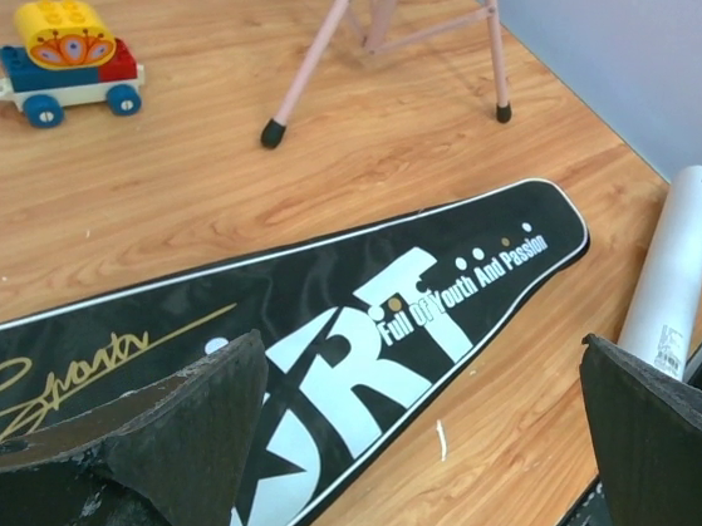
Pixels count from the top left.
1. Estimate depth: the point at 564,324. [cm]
53.0 centimeters
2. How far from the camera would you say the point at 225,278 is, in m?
0.431 meters
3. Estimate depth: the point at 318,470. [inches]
13.9 inches
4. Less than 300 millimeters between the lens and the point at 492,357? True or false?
False
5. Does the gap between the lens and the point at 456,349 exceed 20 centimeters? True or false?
True
